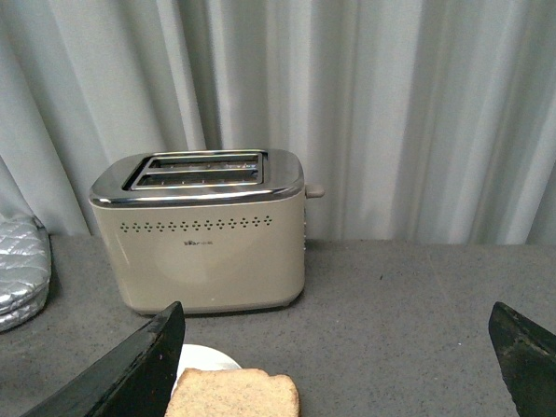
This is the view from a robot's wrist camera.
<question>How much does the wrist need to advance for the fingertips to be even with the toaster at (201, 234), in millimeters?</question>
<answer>Still 289 mm.</answer>
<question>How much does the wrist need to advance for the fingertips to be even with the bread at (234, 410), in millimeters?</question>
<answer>Still 142 mm.</answer>
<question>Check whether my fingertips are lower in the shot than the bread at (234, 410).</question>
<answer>No.</answer>
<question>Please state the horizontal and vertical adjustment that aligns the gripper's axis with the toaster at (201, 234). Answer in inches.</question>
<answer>It's 4.8 in left and 5.9 in down in the gripper's frame.</answer>
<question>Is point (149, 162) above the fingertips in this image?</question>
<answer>Yes.</answer>
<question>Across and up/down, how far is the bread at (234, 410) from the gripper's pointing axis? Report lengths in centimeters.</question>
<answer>The sideways and vertical offset from the gripper's axis to the bread at (234, 410) is 7.0 cm left and 25.8 cm down.</answer>
